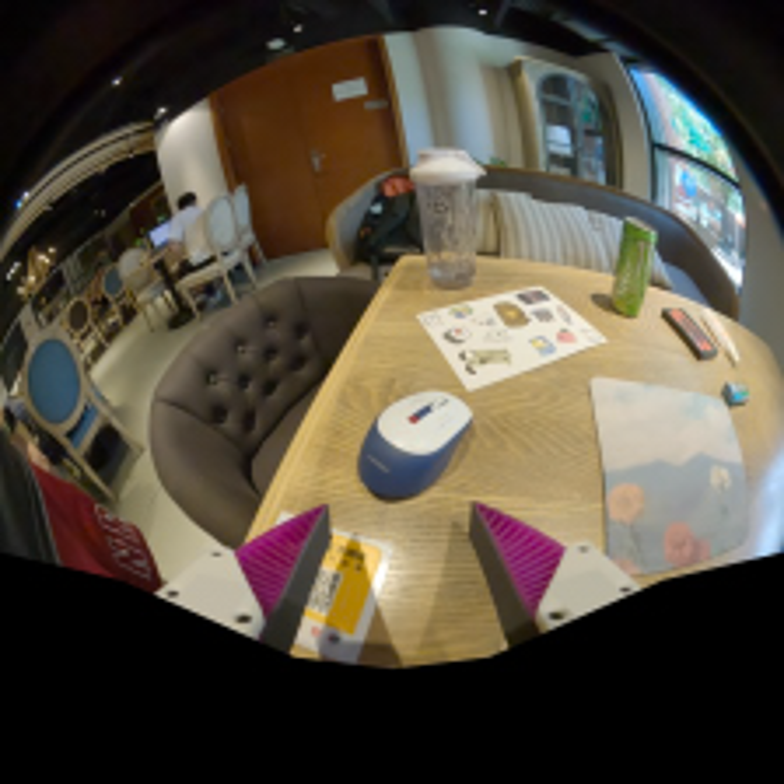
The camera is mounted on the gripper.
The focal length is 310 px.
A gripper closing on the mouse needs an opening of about 6.4 cm.
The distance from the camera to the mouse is 23.2 cm.
